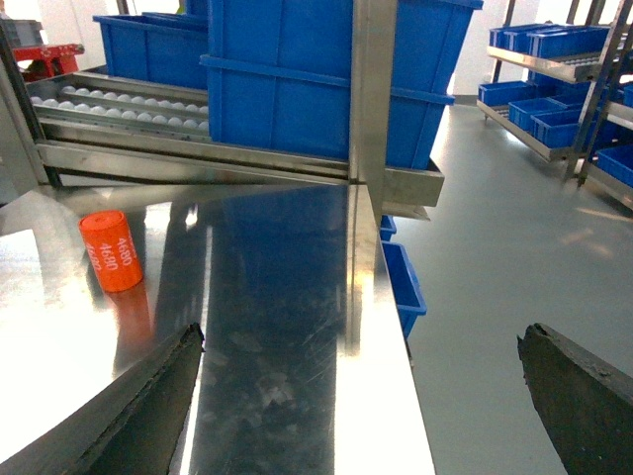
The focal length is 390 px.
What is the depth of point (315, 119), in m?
0.776
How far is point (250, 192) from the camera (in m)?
0.716
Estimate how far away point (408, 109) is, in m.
0.757
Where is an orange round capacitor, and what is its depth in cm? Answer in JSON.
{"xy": [104, 230], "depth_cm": 41.7}
